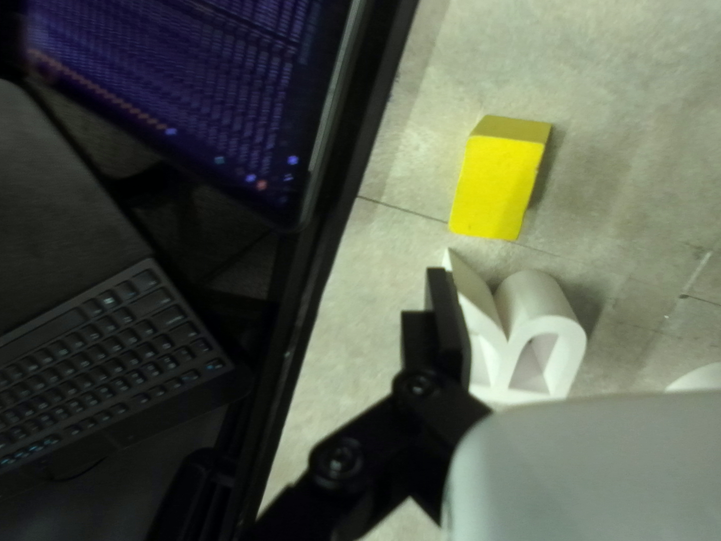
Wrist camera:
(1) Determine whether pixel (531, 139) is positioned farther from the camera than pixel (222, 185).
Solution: No
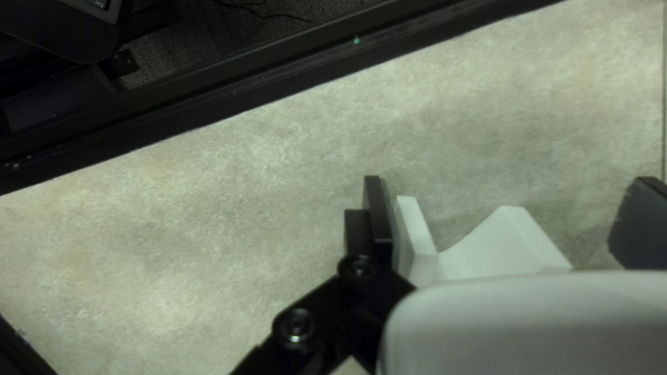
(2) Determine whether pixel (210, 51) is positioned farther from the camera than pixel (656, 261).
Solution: Yes
